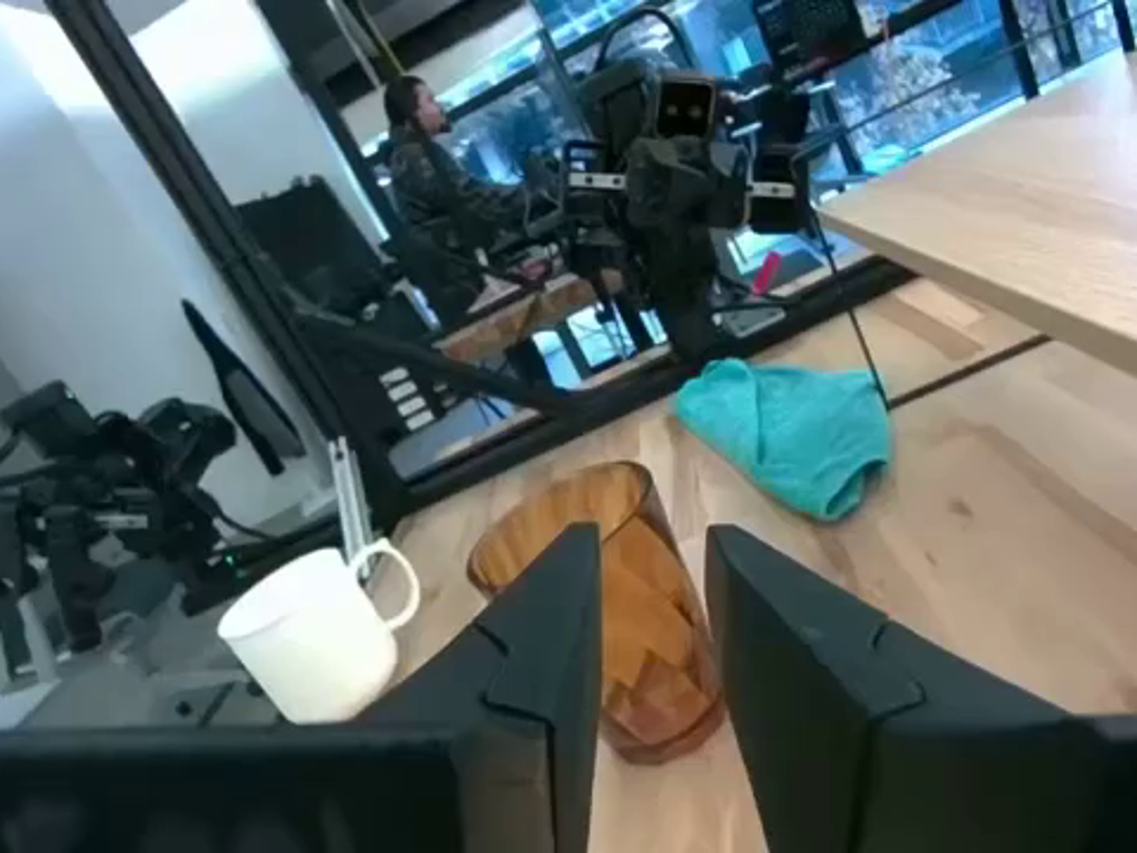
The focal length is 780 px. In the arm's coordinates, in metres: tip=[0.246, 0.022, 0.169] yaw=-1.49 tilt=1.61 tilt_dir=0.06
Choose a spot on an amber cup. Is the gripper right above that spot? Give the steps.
Amber cup: pixel (662, 688)
Where the gripper would land: below the image
Offset right in the image ≈ -0.054 m
Offset up in the image ≈ 0.174 m
Image right, in the arm's axes = (cos(yaw), sin(yaw)) = (cos(-1.49), sin(-1.49)) = (0.081, -0.997)
Image up, in the arm's axes = (-sin(yaw), cos(yaw)) = (0.997, 0.081)
Move = offset right * image right + offset up * image up = -0.054 * (0.081, -0.997) + 0.174 * (0.997, 0.081) = (0.169, 0.068) m
Goal = tip + move = (0.246, 0.022) + (0.169, 0.068) = (0.415, 0.090) m
Length of the move = sqrt(0.169^2 + 0.068^2) = 0.182 m
Lined up (within 0.02 m)? 0.182 >= 0.02, so no
